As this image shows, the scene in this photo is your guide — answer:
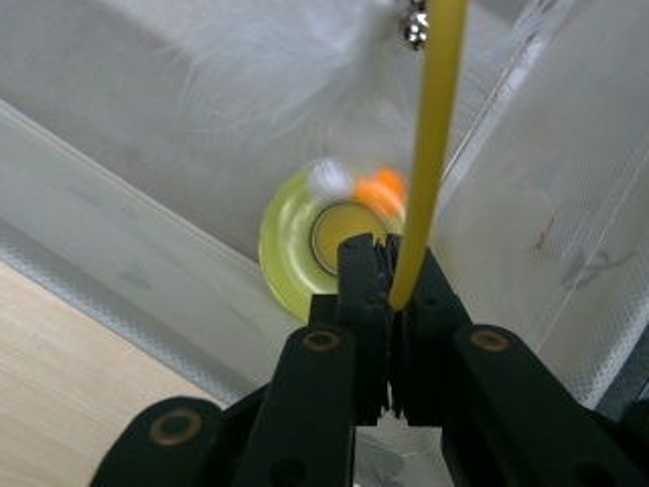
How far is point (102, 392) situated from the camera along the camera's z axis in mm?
292

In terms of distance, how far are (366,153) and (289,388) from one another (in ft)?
0.78

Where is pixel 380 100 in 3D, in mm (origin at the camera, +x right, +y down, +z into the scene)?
(36, -92, 283)

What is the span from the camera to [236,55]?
0.916 ft

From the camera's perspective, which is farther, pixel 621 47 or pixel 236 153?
pixel 236 153

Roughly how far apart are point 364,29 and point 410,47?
0.03 metres

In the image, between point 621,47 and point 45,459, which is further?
point 45,459

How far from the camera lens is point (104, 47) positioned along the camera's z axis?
0.28m

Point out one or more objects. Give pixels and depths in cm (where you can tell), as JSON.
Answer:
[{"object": "small metal bell", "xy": [414, 31], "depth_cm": 27.3}, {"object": "bin wall", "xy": [599, 203], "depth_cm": 13.1}, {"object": "round yellow-green disc", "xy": [286, 244]}, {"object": "thin yellow rod", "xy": [433, 122]}]

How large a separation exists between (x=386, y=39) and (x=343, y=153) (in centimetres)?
7.8

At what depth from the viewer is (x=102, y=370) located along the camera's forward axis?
291 millimetres

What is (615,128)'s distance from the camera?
5.71 inches

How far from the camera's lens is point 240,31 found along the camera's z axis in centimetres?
27.9

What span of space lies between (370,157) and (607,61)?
0.14 meters

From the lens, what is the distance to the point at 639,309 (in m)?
0.10

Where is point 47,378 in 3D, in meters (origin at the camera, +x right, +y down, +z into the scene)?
(-0.179, 0.088, 0.291)

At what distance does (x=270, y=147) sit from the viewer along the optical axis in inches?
11.11

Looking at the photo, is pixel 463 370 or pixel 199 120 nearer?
pixel 463 370
